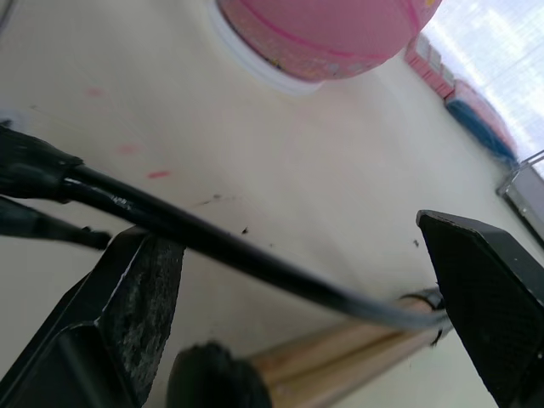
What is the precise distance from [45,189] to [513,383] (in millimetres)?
100

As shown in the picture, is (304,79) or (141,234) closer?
(141,234)

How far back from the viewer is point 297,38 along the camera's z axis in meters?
0.225

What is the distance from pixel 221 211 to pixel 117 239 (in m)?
0.100

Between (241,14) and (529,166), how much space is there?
65.9cm

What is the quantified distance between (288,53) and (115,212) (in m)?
0.206

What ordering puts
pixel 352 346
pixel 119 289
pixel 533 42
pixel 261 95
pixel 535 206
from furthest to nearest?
pixel 533 42 > pixel 535 206 > pixel 261 95 > pixel 352 346 > pixel 119 289

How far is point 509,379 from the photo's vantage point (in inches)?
2.45

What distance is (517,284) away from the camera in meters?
0.060

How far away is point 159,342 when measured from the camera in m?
0.075

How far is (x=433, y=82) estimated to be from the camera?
577 mm

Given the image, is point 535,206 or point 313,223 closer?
point 313,223

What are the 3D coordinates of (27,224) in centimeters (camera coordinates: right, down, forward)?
(-5.7, 0.5, 7.6)

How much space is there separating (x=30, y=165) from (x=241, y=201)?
0.123 meters

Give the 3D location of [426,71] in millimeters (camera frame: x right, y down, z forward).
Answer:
(266, -226, 569)

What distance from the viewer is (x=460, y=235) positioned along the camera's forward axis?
0.077 m

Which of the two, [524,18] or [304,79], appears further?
[524,18]

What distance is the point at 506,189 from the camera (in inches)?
19.61

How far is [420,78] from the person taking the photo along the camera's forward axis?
0.586 m

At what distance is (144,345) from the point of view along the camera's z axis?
6.7cm

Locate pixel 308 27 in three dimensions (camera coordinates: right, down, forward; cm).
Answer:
(2.4, -11.4, 21.5)

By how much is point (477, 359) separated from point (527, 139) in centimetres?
78.7

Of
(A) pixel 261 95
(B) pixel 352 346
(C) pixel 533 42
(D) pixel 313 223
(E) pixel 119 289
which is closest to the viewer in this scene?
(E) pixel 119 289
